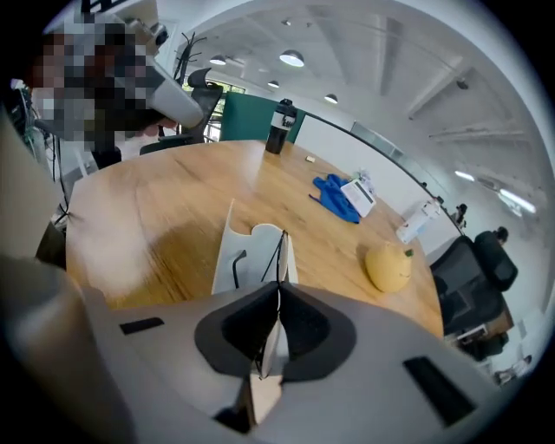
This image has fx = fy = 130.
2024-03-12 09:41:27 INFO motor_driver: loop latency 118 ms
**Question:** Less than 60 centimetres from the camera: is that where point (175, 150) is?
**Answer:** yes

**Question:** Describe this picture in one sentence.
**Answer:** A wide-angle view from a gripper shows a wooden table in an office, with a yellow rounded object, a blue cloth-like item, a dark bottle and a white piece on it, and office chairs around it.

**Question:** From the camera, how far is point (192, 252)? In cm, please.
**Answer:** 14.3

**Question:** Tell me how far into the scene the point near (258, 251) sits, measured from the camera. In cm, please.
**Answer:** 17.4

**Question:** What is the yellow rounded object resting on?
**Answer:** The wooden table

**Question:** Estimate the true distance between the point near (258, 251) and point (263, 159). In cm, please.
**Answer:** 34.2

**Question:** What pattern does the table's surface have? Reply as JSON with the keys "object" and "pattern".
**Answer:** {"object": "table", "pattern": "wood grain"}

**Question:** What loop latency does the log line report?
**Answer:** The log line reports a loop latency of 118 ms.

